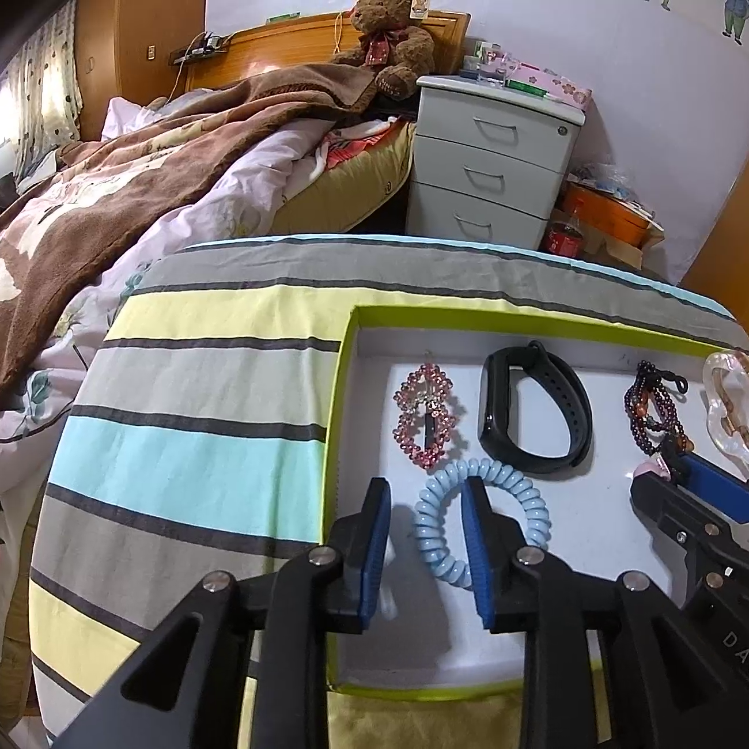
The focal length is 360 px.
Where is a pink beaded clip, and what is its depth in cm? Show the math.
Position in the image: (426, 417)
Endpoints: (398, 416), (455, 418)
Apparent span = √((455 - 398)² + (418 - 416)²) = 57 px
Actual span ≈ 2.6 cm
Depth = focal length × actual span / apparent span = 360 × 2.6 / 57 = 16.4 cm
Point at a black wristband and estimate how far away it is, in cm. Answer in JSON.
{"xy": [536, 415], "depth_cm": 16.7}
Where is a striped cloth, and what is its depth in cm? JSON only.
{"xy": [198, 403], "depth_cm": 14.9}
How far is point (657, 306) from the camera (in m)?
0.25
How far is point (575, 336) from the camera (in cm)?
17.3
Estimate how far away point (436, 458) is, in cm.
14.7
